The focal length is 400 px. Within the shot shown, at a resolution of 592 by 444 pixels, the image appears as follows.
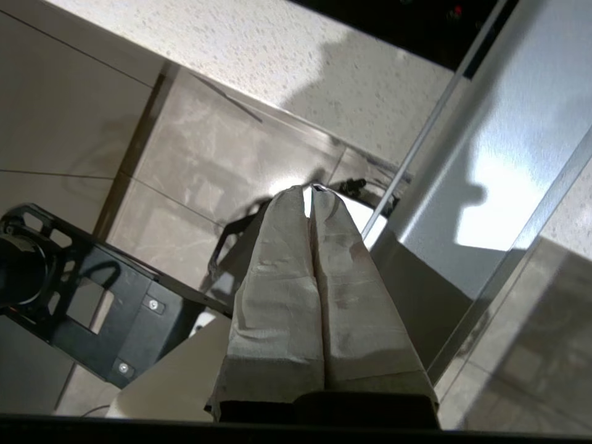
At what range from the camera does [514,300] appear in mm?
1145

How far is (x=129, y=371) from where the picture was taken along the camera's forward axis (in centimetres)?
46.4

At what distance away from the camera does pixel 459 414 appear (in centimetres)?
121.1

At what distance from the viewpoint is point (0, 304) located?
0.41 metres

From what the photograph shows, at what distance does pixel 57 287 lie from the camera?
46.7 cm

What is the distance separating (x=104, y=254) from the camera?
45.5 cm

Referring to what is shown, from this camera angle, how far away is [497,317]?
45.62 inches

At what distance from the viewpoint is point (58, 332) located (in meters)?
0.47

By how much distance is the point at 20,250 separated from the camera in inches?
16.88
